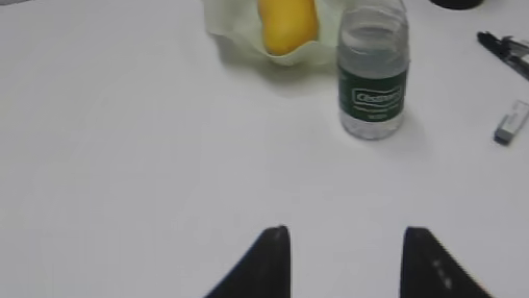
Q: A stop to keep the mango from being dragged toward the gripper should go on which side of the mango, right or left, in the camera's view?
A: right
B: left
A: A
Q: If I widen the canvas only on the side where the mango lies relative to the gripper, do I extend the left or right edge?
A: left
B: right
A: A
